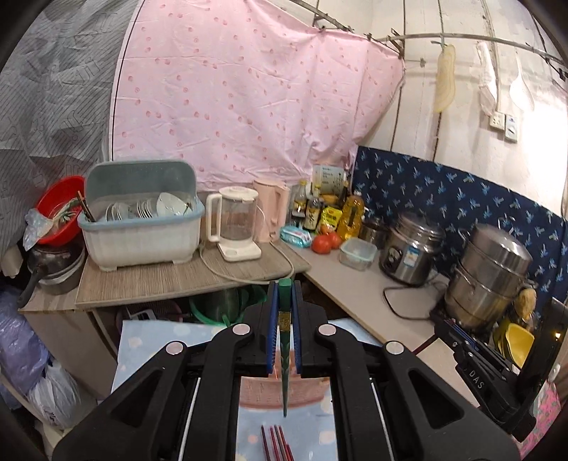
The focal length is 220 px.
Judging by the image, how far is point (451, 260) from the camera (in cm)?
84.8

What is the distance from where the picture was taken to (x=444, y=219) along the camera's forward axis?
84.4cm

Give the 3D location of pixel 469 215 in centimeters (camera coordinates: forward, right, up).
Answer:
(72.6, 83.5, 6.6)

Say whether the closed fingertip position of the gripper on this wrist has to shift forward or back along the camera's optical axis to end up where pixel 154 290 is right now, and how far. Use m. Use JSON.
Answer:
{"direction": "forward", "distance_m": 0.384}

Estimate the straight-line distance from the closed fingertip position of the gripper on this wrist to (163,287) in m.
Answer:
0.55

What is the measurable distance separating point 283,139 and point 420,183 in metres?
0.71

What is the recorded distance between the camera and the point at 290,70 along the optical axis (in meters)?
0.81

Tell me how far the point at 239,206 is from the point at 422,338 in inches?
29.45

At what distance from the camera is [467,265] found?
20.13 inches

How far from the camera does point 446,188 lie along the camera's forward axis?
810 mm

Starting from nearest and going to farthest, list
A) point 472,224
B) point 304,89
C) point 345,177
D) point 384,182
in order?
point 472,224
point 304,89
point 384,182
point 345,177

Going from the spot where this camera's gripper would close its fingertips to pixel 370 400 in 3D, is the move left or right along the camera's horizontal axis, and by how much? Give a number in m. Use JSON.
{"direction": "right", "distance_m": 0.019}

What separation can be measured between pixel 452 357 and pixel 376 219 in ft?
2.66

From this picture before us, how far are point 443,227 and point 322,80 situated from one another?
3.127 feet

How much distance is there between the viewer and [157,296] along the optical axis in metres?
0.50

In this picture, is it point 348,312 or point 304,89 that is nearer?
point 348,312

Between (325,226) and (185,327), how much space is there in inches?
31.60

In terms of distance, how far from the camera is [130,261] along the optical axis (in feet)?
1.78

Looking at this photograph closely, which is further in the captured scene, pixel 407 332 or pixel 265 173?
pixel 265 173

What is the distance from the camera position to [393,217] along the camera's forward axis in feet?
3.69

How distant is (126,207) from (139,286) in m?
0.32

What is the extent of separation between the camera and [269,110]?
850mm

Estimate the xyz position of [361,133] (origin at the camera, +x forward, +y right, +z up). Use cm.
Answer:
(115.6, 45.7, 58.0)

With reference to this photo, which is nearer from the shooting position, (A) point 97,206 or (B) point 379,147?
(A) point 97,206

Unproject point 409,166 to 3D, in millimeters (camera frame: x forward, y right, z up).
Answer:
(968, 648, 330)

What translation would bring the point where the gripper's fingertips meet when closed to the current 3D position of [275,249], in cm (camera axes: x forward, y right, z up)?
(73.6, -3.7, -4.3)

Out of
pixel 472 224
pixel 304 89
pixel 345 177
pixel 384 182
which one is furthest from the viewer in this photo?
pixel 345 177
